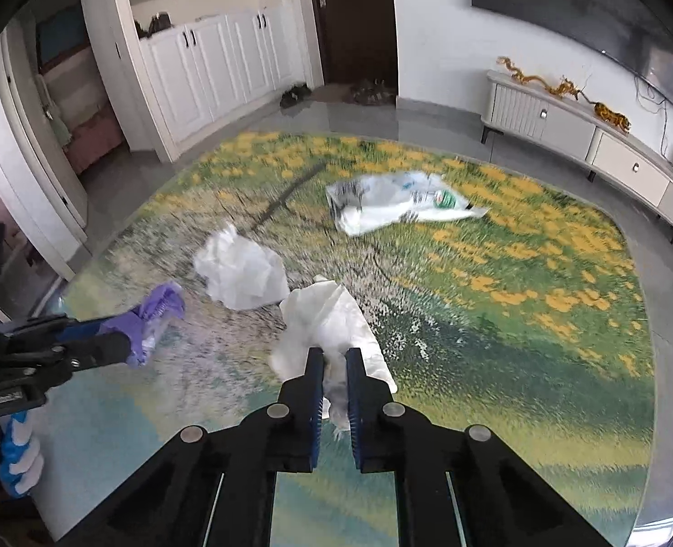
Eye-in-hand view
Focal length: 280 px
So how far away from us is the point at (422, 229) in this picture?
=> It's 22.0 cm away.
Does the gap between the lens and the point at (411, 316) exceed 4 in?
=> yes
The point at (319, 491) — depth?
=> Roughly 10.9 cm.
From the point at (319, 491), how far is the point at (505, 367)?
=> It's about 12.6 cm.
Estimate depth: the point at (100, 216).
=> About 131.6 cm from the camera.
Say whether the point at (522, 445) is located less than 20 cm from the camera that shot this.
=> yes
